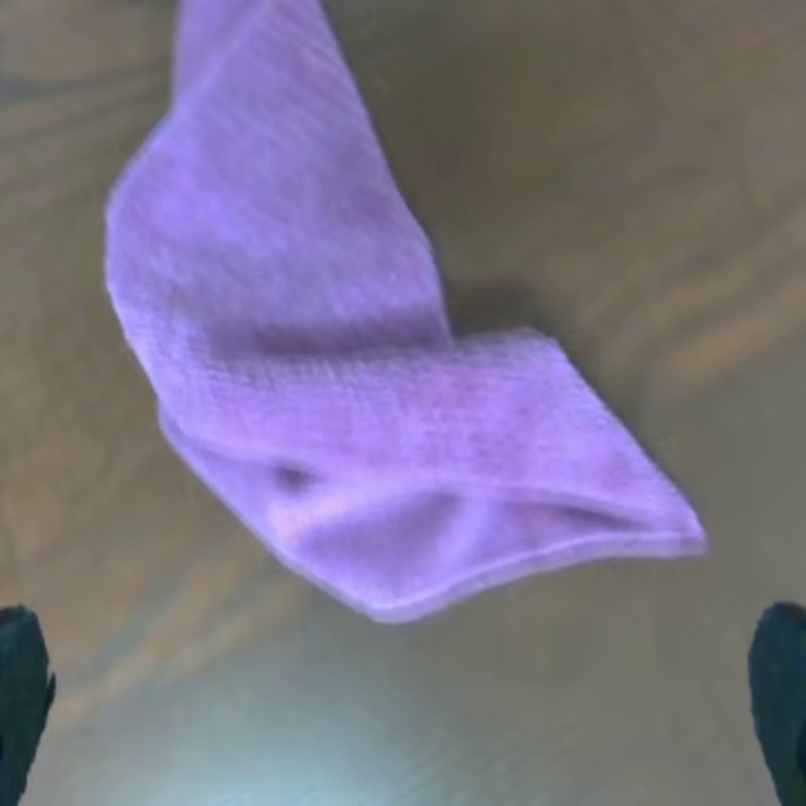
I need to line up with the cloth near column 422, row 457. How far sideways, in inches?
Just about 0.4 in right.

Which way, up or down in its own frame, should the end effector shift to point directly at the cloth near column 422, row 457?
Shift down.

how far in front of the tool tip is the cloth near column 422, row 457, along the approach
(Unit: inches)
Around 6.3 in to go.

